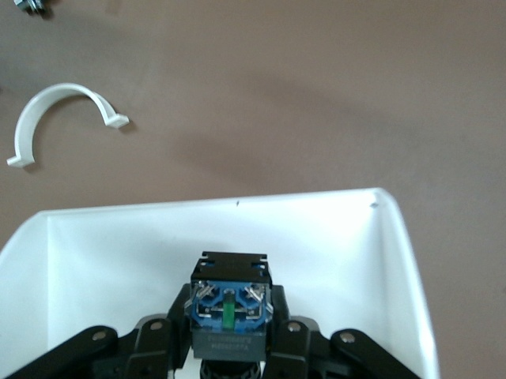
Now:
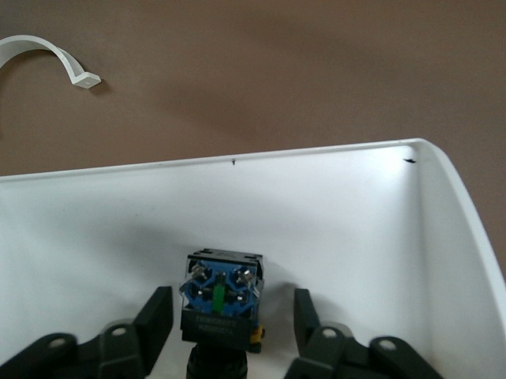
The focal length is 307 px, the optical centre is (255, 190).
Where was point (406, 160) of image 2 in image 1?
[371, 204]
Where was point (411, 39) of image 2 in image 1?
[398, 88]
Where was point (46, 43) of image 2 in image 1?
[85, 90]
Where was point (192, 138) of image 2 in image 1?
[206, 172]
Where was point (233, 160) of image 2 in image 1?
[237, 202]
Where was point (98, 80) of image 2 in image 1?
[127, 121]
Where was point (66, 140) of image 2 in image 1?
[97, 172]
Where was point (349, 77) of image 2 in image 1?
[344, 120]
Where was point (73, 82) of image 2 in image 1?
[106, 123]
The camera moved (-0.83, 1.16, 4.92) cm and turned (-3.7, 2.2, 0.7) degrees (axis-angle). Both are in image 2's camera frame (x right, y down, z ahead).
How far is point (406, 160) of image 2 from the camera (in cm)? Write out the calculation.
Same point in image 1: (371, 204)
Lens distortion: small
Corrected for the turn = (371, 204) rotated by (3.7, -2.2, -0.7) degrees = (358, 183)
Disparity in x = 358 - 406 = -48 px
Pixels from centre = 358 - 255 = 103 px
Depth = (focal length · move right - pixels from centre · move ahead) / disparity = (307 · (-0.83) - 103 · 4.92) / (-48) = (-254.81 - 506.76) / (-48) = -761.57 / (-48) = 15.9 cm
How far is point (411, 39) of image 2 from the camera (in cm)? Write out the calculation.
Same point in image 1: (398, 88)
Lens distortion: small
Corrected for the turn = (398, 88) rotated by (3.7, -2.2, -0.7) degrees = (386, 66)
Disparity in y = 66 - 39 = 27 px
Pixels from centre = 66 - 190 = -124 px
Depth = (focal length · move down - pixels from centre · move ahead) / disparity = (307 · 1.16 - (-124) · 4.92) / 27 = (356.12 - (-610.08)) / 27 = 966.2 / 27 = 35.8 cm
